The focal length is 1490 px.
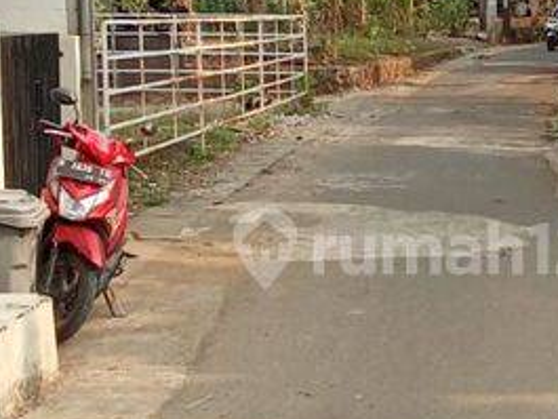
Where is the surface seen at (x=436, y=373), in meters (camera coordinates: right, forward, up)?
(0.76, 7.10, -0.79)

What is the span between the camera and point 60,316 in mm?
7926

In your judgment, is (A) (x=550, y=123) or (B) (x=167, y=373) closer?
(B) (x=167, y=373)

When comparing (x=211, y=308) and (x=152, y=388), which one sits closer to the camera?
(x=152, y=388)

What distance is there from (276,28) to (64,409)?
17.7 meters

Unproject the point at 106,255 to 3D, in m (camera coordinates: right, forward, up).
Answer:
(-0.91, 8.06, -0.25)

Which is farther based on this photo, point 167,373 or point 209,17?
point 209,17

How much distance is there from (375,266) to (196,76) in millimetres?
6838

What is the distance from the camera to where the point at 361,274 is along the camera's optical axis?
9645mm

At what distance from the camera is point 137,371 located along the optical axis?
7362mm

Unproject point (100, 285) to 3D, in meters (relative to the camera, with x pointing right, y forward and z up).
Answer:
(-0.93, 7.96, -0.40)

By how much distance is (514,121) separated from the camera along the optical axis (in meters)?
21.6

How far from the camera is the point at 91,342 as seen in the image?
7989mm

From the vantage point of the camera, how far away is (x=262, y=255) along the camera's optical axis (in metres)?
10.4

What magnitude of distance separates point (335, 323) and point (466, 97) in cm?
1815

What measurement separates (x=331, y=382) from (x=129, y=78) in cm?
1147

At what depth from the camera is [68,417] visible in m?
6.55

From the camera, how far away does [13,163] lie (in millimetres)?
9538

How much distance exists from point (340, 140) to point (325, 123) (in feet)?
7.58

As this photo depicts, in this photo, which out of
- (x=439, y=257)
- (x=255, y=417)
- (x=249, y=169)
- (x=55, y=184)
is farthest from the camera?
(x=249, y=169)

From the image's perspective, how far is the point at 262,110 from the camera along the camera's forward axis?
2019cm

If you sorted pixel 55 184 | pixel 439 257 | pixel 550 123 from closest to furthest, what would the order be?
pixel 55 184, pixel 439 257, pixel 550 123

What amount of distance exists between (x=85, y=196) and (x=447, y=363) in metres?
2.11
